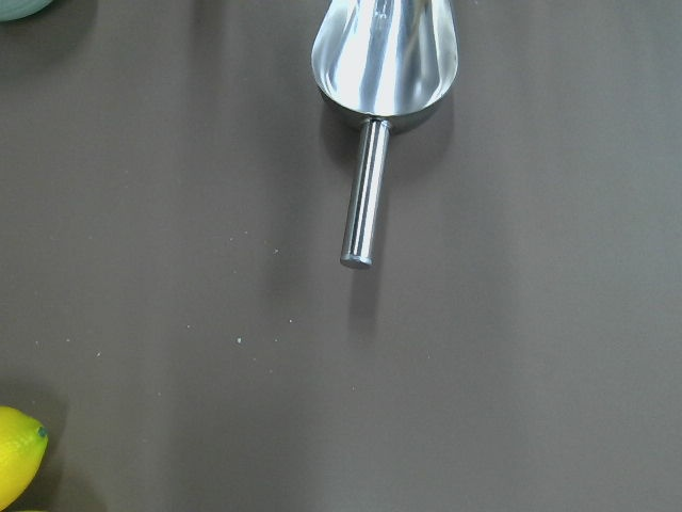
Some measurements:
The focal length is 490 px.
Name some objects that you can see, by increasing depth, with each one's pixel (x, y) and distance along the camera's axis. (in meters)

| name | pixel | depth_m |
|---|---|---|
| yellow lemon | [23, 441] | 0.294 |
| metal scoop | [385, 66] | 0.339 |

